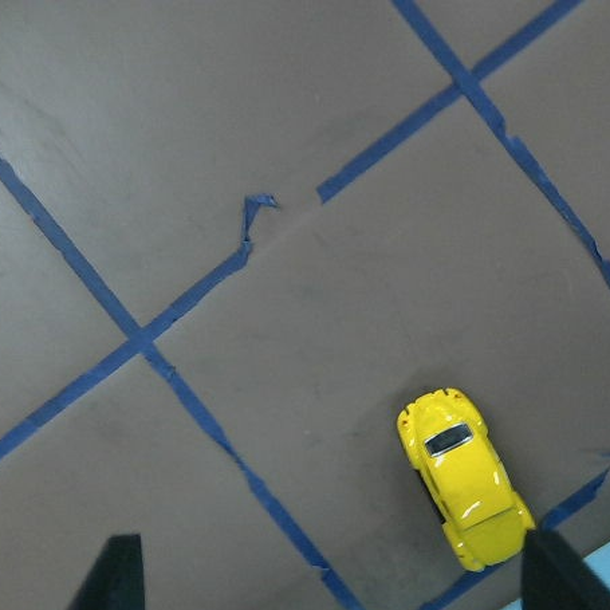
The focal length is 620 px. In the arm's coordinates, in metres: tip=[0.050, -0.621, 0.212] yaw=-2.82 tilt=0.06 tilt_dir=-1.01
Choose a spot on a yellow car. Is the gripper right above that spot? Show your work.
Yellow car: at (487, 519)
Going straight down, the gripper lands at: (309, 406)
Offset right in the image ≈ 0.096 m
Offset up in the image ≈ -0.058 m
Image right, in the arm's axes = (cos(yaw), sin(yaw)) = (cos(-2.82), sin(-2.82)) = (-0.949, -0.316)
Image up, in the arm's axes = (-sin(yaw), cos(yaw)) = (0.316, -0.949)
Move = offset right × image right + offset up × image up = 0.096 × (-0.949, -0.316) + (-0.058) × (0.316, -0.949) = (-0.109, 0.025) m
Target = tip + move = (0.050, -0.621) + (-0.109, 0.025) = (-0.059, -0.596) m
Distance to move = √((-0.109)² + 0.025²) = 0.112 m
Lined up (within 0.02 m)? 0.112 ≥ 0.02, so no
